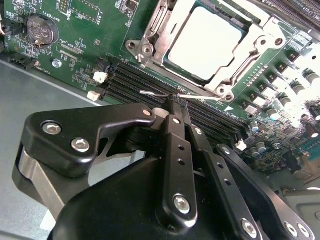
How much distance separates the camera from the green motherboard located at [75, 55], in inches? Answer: 6.5
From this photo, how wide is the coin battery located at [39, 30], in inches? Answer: 0.9
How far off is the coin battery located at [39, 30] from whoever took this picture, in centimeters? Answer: 14.9
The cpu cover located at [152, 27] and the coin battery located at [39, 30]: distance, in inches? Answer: 3.4
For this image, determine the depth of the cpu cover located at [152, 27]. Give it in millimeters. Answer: 140
